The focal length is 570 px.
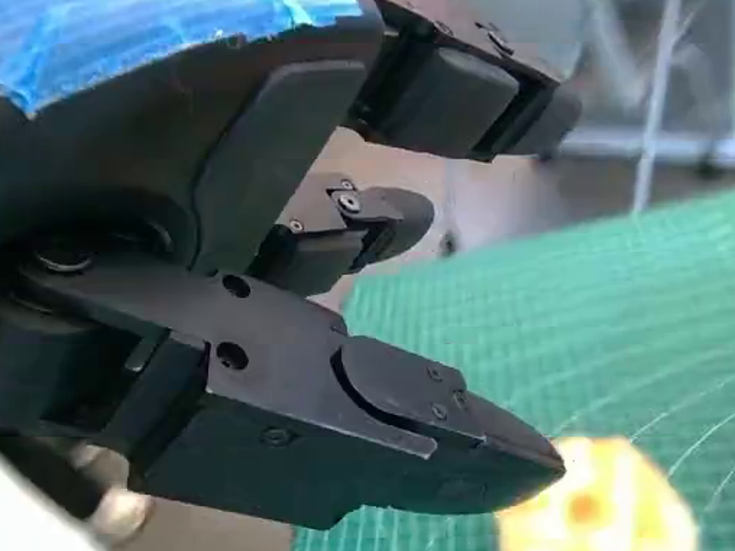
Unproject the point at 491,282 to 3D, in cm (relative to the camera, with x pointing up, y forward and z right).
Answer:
(-0.6, 41.3, 8.9)

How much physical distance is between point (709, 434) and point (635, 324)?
0.272ft

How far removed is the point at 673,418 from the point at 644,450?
2.4cm

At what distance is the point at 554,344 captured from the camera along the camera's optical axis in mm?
348

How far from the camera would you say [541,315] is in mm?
370

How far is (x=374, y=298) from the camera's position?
444mm

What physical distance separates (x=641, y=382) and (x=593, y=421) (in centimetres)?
3.5

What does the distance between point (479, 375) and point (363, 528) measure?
0.115 metres

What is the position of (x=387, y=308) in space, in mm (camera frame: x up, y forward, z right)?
(-25, 429, 14)

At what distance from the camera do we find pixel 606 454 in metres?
0.224

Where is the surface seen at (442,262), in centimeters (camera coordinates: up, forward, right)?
(1.0, 45.3, 5.9)

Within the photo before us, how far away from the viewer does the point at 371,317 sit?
1.404ft

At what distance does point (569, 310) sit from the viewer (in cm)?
36.5

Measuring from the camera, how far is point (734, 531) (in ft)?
0.767

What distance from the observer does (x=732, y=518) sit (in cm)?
23.8

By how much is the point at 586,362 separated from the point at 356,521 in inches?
6.23

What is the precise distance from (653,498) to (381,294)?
0.861 feet

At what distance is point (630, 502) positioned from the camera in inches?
8.33

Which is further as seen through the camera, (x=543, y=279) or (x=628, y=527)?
(x=543, y=279)

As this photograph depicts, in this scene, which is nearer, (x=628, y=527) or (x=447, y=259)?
(x=628, y=527)
